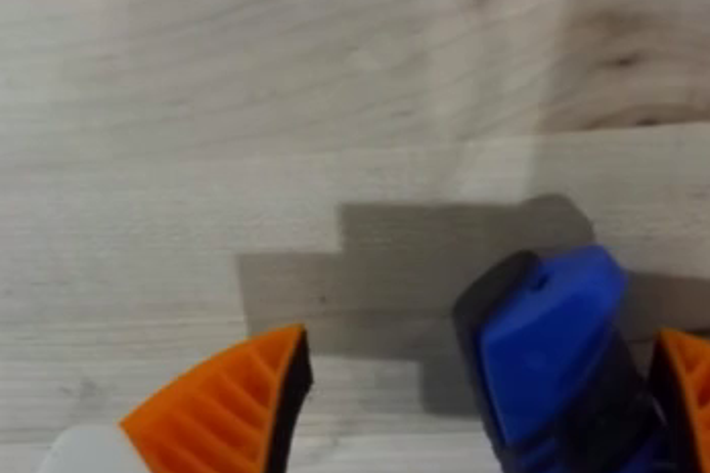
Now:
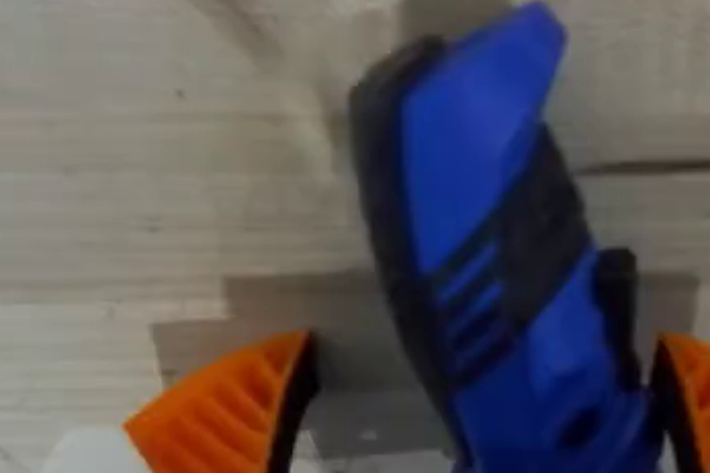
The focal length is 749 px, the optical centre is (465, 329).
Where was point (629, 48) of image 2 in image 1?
[690, 242]
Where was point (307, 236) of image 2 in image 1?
[427, 389]
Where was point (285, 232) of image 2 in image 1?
[409, 387]
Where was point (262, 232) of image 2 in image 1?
[392, 387]
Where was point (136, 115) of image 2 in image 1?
[293, 313]
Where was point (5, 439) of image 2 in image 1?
out of view
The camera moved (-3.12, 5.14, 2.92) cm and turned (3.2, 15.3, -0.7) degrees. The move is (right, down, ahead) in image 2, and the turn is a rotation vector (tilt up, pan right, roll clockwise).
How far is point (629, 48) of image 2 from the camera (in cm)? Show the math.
In image 1: (690, 242)
Lens distortion: small
Without the rotation = (690, 242) rotated by (-3.2, -15.3, 0.7) degrees = (484, 289)
Shift in y = 289 − 48 = 241 px
Pixels from centre = 289 − 329 = -40 px
Depth = (focal length × move down − pixels from centre × move ahead) / shift = (749 × 5.14 − (-40) × 2.92) / 241 = (3849.86 − (-116.8)) / 241 = 3966.66 / 241 = 16.5 cm
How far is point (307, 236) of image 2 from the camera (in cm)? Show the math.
In image 1: (427, 389)
Lens distortion: small
Without the rotation = (427, 389) rotated by (-3.2, -15.3, 0.7) degrees = (217, 434)
Shift in y = 434 − 236 = 198 px
Pixels from centre = 434 − 329 = 105 px
Depth = (focal length × move down − pixels from centre × move ahead) / shift = (749 × 5.14 − 105 × 2.92) / 198 = (3849.86 − 306.6) / 198 = 3543.26 / 198 = 17.9 cm
